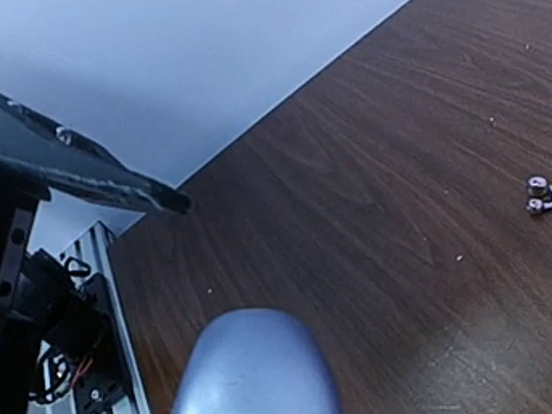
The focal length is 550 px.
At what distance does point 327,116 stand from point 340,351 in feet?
0.985

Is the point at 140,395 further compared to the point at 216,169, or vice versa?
the point at 216,169

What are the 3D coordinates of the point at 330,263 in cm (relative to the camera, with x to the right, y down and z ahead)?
(4.8, 4.9, 47.3)

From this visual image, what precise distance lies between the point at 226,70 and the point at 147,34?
0.116 meters

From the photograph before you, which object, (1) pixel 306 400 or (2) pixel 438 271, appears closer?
(1) pixel 306 400

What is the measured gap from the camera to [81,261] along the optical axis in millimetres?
691

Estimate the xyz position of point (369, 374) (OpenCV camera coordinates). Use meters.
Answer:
(0.068, 0.121, 0.380)

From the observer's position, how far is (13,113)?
0.128 m

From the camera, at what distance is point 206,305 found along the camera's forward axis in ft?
1.701

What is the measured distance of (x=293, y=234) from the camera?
52.0 cm

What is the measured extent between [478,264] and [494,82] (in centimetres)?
21.4

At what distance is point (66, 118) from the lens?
2.096ft

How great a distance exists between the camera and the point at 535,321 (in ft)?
1.102

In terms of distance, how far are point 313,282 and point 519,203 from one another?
185 millimetres

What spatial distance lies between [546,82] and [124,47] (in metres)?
0.478

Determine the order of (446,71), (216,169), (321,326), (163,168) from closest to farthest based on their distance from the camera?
(321,326) < (446,71) < (216,169) < (163,168)

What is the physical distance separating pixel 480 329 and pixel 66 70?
533 mm

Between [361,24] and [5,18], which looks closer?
[5,18]

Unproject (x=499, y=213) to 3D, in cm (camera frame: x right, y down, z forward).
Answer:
(17.7, 0.6, 40.9)

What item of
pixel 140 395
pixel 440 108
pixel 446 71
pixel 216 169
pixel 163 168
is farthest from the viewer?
pixel 163 168

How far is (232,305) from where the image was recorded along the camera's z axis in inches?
19.69

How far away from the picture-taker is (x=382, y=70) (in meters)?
0.623

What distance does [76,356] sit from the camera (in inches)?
21.19
